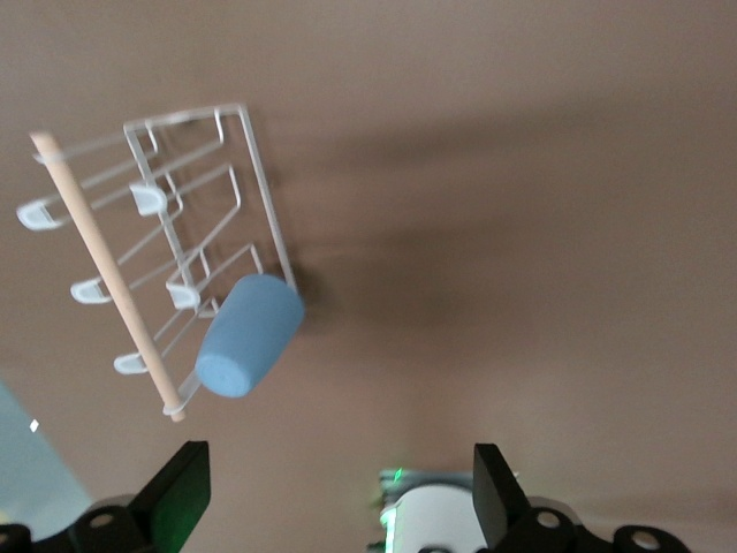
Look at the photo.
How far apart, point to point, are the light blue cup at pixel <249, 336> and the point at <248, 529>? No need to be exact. They're about 564 millimetres apart.
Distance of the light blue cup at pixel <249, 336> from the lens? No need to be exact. That's 391 millimetres.
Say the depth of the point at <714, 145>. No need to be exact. It's 368 millimetres away.
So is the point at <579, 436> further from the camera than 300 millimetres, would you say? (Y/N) Y.
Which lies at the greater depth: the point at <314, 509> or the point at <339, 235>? The point at <314, 509> is more distant.
